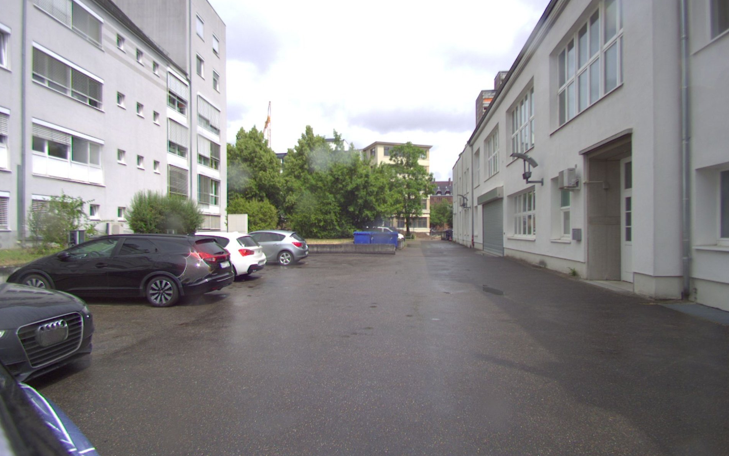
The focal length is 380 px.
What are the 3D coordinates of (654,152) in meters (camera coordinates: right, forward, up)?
(5.78, 7.70, 1.46)

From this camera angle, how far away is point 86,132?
18234mm

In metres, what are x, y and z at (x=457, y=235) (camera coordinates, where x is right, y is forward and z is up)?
(10.14, 41.99, -0.83)

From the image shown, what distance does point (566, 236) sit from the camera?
13213 millimetres

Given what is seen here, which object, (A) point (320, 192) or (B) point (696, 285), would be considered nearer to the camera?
(B) point (696, 285)

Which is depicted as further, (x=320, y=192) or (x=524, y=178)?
(x=320, y=192)

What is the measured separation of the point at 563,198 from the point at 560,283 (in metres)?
4.23

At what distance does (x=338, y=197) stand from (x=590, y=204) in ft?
69.1

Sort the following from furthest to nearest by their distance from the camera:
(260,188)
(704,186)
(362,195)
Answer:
(260,188) → (362,195) → (704,186)

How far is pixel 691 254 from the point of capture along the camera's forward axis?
7.35 m

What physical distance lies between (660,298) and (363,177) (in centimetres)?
2335

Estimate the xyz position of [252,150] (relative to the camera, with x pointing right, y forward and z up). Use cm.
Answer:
(-1316, 4482, 887)

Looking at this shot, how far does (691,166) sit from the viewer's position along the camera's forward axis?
736 cm

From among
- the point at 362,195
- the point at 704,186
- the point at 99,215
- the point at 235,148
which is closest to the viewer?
the point at 704,186

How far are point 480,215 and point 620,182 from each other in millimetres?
18310

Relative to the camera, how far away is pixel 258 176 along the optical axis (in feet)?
144

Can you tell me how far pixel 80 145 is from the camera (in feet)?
66.2

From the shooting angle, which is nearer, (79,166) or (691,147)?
(691,147)

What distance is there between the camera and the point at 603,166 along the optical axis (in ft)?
34.6

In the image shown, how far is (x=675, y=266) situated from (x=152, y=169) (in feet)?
83.9

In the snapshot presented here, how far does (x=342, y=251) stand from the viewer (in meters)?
21.3

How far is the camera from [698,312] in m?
6.86

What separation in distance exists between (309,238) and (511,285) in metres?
22.2
